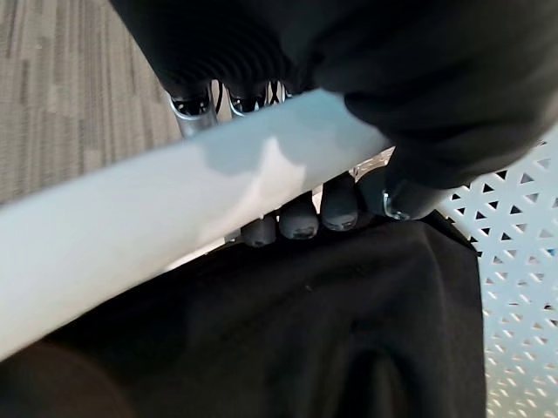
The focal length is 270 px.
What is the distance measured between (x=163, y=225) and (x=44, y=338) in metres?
0.049

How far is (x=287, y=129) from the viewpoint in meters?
0.076

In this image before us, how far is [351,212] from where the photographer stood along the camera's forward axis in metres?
0.107

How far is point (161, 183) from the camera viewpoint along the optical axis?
6.6 cm

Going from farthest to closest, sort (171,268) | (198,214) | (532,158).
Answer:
(532,158)
(171,268)
(198,214)

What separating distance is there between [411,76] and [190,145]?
0.168ft

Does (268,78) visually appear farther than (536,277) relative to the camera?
No

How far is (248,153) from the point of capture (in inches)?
2.86

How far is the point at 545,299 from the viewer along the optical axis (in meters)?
0.164

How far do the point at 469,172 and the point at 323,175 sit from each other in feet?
0.130

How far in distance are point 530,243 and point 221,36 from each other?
19.0cm

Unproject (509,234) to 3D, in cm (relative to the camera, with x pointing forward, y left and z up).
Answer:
(15.7, -12.8, -0.6)

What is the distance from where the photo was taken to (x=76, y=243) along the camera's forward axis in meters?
0.061

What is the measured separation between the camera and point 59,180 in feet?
1.914

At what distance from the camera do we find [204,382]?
93 mm

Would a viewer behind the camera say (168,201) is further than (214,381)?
No

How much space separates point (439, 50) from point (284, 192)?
2.06 inches

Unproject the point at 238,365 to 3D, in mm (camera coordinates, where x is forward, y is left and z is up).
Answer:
(98, 17, -51)

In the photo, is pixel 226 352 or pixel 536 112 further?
pixel 226 352

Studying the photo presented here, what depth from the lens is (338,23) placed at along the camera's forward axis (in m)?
0.040

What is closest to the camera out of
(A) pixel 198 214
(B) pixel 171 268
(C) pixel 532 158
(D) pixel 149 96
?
(A) pixel 198 214

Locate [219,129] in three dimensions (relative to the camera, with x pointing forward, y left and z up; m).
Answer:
(0.073, 0.018, 0.025)
